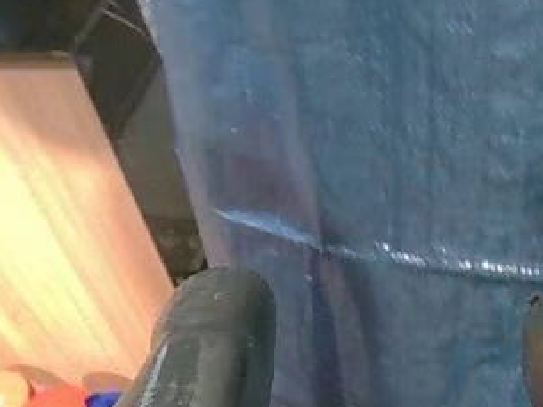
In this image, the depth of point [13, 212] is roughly 73 cm.
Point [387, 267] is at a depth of 41 cm.
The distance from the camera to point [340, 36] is 34 cm.
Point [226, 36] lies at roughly 37 cm from the camera.
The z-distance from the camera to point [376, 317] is 43 cm.
